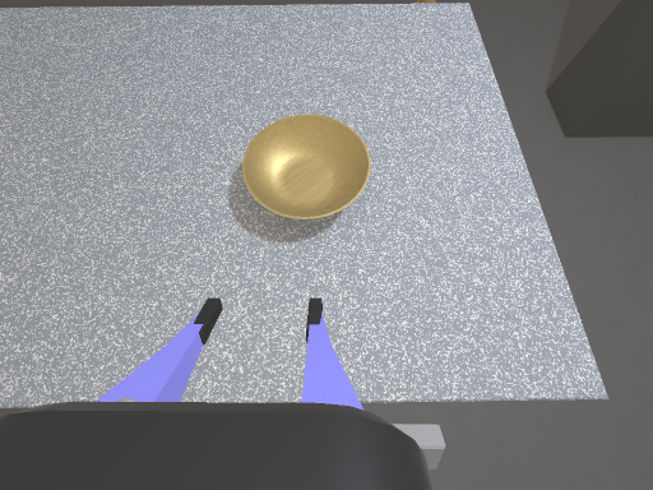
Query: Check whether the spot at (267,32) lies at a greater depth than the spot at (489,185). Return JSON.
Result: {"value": true}
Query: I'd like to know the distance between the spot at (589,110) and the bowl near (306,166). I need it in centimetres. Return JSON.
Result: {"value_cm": 161.9}
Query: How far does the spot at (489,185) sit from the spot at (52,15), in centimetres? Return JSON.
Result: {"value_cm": 84.7}
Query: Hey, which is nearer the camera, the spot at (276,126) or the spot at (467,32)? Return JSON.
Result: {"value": "spot at (276,126)"}
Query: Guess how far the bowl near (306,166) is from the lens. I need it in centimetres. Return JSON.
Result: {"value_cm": 38.5}
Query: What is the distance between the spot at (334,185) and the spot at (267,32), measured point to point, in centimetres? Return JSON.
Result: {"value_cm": 36.0}
